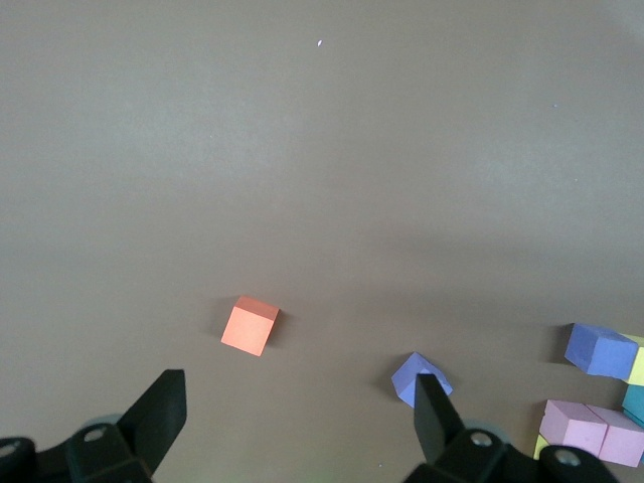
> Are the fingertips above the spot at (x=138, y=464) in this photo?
Yes
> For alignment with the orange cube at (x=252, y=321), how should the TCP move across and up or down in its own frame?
9.6 cm to the left, 8.2 cm down
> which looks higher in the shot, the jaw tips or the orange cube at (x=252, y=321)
The orange cube at (x=252, y=321)
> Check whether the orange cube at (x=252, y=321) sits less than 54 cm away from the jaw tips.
Yes
